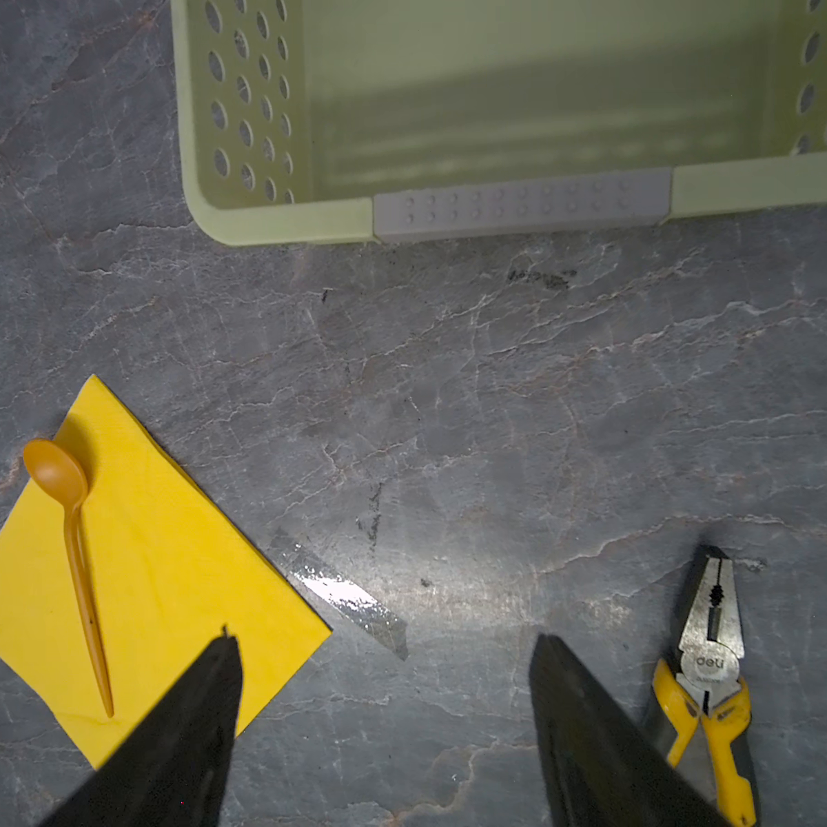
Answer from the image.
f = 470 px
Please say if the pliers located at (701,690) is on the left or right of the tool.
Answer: right
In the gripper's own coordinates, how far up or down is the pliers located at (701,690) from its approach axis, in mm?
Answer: 100 down
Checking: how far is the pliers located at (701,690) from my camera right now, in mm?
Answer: 192
